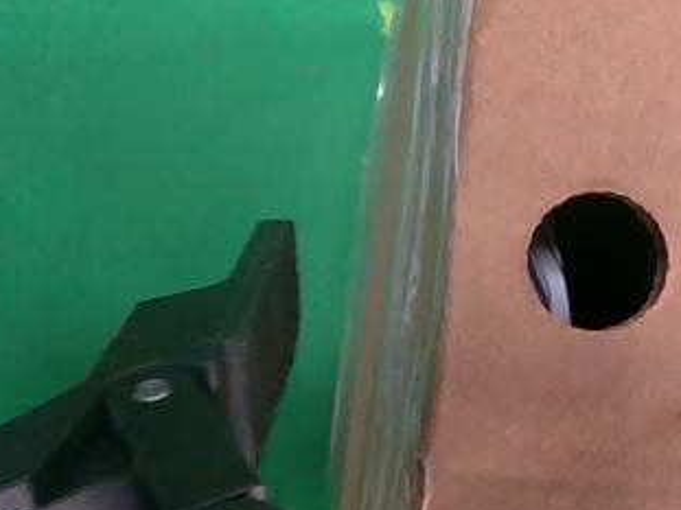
3D distance between the spot at (x=327, y=371) and the spot at (x=231, y=165) (centimetres) = 8.9
distance from camera to the spot at (x=198, y=167) (centimetres) = 38.3
depth at the spot at (x=147, y=36) (centimetres) = 38.3
the spot at (x=134, y=95) depth value (centimetres) = 38.4
